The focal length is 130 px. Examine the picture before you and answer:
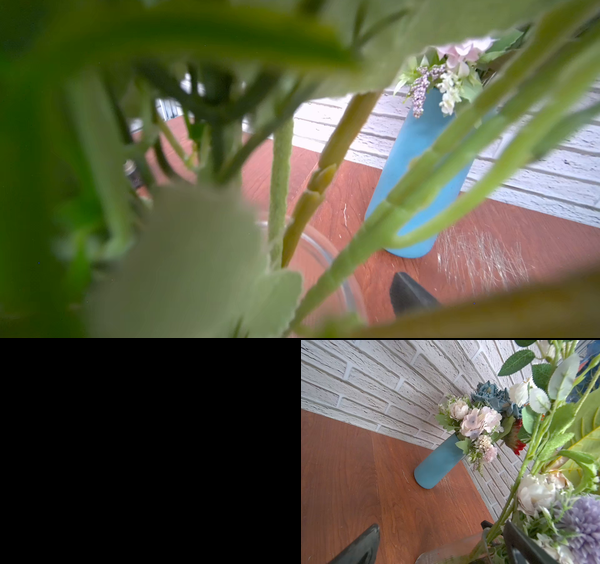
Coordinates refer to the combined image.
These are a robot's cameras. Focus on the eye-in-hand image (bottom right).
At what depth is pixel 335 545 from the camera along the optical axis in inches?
8.37

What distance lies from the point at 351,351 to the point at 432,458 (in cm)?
34.6

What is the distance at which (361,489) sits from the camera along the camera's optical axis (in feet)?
0.999

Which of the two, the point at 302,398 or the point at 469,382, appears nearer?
the point at 302,398

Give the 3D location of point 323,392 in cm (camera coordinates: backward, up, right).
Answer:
(-34.4, 16.0, -36.6)

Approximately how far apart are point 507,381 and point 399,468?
0.608m

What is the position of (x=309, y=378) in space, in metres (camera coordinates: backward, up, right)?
(-0.313, 0.180, -0.370)

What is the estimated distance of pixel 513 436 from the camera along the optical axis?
0.358m

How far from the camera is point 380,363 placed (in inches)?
14.26

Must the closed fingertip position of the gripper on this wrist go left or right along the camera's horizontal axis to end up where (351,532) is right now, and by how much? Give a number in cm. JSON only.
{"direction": "left", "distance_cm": 19.7}

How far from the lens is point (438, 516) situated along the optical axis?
431mm

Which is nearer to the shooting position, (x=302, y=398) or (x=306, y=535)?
(x=306, y=535)

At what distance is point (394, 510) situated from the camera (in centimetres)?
33.3

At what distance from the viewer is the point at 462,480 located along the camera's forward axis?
0.713 metres

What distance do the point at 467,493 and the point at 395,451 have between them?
0.415 metres

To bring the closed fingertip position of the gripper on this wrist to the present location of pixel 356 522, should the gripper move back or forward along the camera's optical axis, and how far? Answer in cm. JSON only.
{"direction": "forward", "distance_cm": 16.4}

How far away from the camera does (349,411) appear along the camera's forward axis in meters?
0.406

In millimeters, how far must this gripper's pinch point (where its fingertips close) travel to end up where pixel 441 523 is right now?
374

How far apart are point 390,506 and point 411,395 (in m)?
0.366

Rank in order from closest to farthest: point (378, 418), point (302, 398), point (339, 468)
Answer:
point (339, 468) < point (302, 398) < point (378, 418)

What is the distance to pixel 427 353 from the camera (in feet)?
1.308

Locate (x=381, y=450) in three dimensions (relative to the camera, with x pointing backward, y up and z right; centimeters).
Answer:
(-43.2, 0.6, -24.8)

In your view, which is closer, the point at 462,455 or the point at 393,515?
the point at 393,515

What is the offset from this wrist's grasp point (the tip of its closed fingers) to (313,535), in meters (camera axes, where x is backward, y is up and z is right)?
(-0.109, -0.084, -0.235)

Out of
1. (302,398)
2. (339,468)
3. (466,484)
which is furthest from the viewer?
(466,484)

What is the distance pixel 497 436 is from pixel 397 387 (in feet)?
1.179

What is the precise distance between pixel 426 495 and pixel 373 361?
1.387 feet
